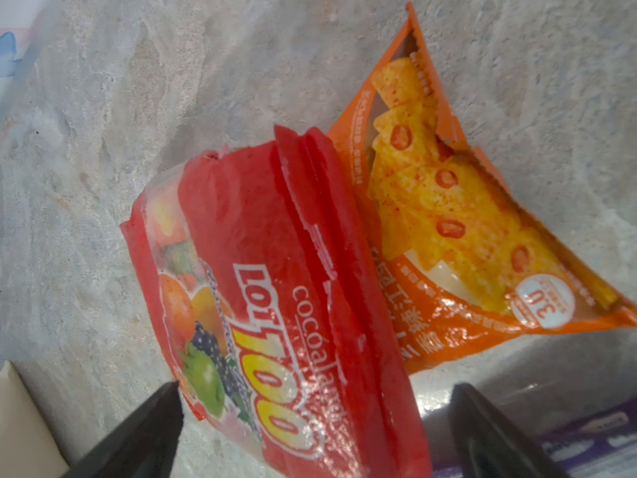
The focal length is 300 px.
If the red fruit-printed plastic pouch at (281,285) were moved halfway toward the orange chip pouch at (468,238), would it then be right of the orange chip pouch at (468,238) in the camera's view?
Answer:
no
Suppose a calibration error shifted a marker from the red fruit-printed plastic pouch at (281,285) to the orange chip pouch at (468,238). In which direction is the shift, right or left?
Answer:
right
